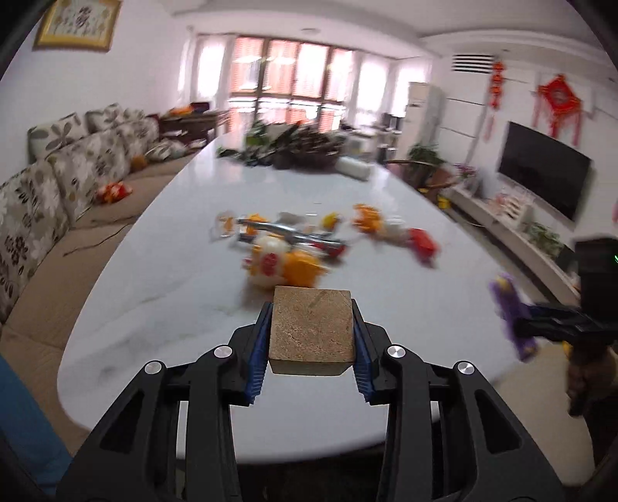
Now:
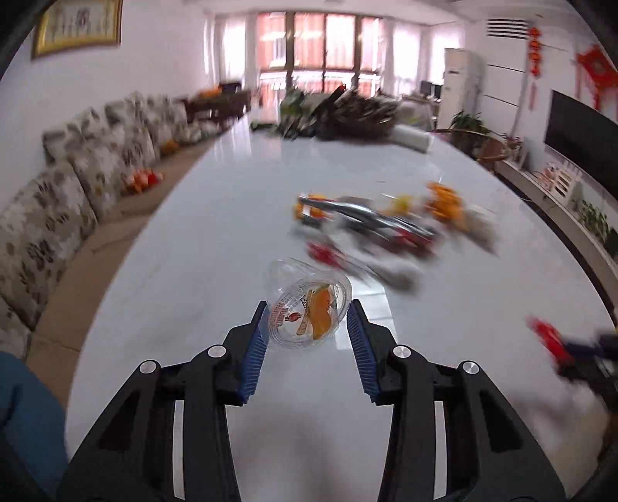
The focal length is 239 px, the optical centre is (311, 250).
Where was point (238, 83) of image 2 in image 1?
[208, 104]
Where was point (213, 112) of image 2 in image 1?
[182, 131]
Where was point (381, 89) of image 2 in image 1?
[343, 119]
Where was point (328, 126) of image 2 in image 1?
[284, 156]
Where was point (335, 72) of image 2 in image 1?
[302, 100]
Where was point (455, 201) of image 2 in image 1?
[378, 217]
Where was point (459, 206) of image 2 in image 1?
[381, 221]
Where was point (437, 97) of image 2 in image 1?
[397, 129]
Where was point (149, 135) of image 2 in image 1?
[122, 148]
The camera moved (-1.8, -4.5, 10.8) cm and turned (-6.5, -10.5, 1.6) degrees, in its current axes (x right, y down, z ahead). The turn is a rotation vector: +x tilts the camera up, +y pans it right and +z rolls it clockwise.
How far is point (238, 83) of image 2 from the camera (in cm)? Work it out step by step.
In image 1: (208, 104)
Lens distortion: too large to triangulate
Estimated depth ≈ 327.4 cm
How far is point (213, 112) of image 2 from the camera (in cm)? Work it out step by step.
In image 1: (182, 131)
Lens distortion: too large to triangulate
Estimated depth ≈ 260.0 cm
